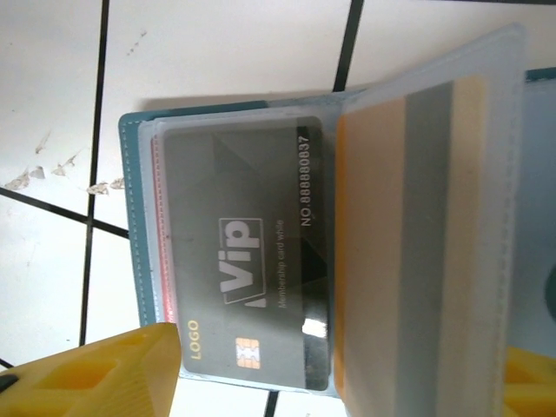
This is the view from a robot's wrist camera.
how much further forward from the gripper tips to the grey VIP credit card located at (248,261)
27 millimetres forward.

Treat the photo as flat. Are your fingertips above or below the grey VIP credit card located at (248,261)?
In the photo, the fingertips are below the grey VIP credit card located at (248,261).

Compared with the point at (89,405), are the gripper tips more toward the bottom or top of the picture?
The gripper tips are nearer the top of the picture than the point at (89,405).

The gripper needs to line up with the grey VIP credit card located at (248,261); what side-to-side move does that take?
Roughly 12 millimetres left.

